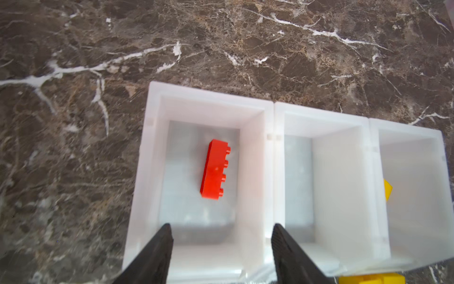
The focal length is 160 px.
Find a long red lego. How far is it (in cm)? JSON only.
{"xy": [214, 169], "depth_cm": 18.5}
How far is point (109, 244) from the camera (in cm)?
18.2
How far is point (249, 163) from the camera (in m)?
0.187
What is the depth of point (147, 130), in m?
0.135
